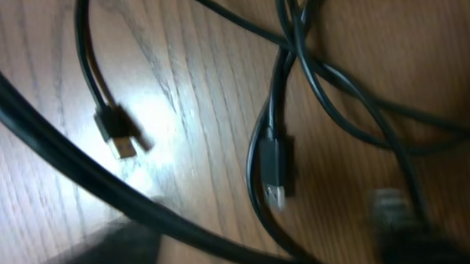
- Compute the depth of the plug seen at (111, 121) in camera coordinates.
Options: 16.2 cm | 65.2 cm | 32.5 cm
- 16.2 cm
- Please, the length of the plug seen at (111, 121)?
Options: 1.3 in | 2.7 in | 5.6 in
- 1.3 in
